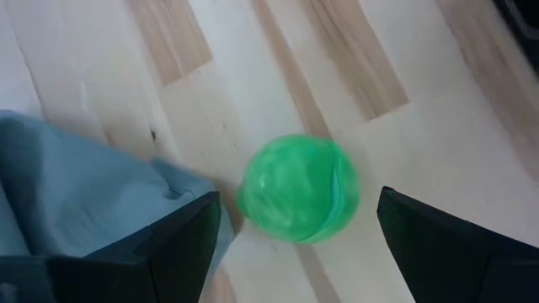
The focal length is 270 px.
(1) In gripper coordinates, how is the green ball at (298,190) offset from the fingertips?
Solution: 0.0 in to the right, 0.2 in up and 0.0 in back
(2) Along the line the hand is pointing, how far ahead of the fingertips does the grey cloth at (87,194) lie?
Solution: 1.0 in
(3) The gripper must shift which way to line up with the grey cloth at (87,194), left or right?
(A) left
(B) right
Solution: (A)
